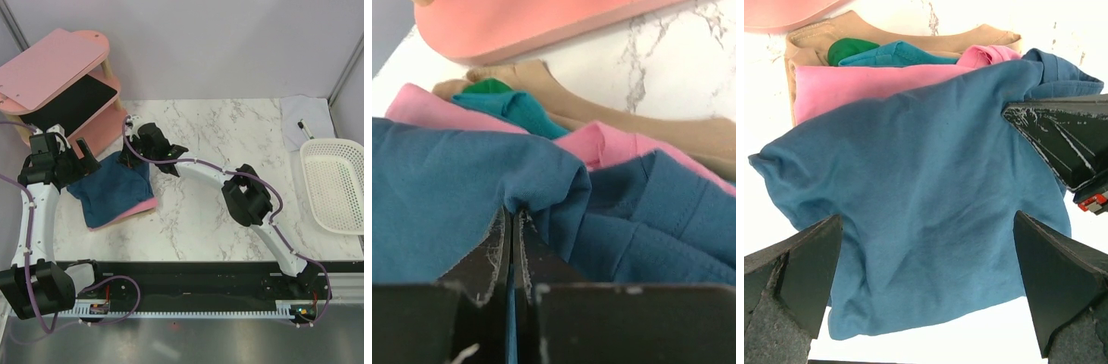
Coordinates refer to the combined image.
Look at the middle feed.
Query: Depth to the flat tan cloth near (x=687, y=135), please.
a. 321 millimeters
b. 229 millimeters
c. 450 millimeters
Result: b. 229 millimeters
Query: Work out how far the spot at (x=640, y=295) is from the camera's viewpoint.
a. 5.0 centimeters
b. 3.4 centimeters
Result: b. 3.4 centimeters
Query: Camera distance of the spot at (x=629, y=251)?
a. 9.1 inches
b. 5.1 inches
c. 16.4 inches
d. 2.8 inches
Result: b. 5.1 inches
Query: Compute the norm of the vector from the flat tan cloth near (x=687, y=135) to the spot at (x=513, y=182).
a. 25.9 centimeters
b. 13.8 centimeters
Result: b. 13.8 centimeters
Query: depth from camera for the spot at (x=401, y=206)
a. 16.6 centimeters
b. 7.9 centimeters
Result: a. 16.6 centimeters
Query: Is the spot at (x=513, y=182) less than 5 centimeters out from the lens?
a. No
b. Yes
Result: a. No
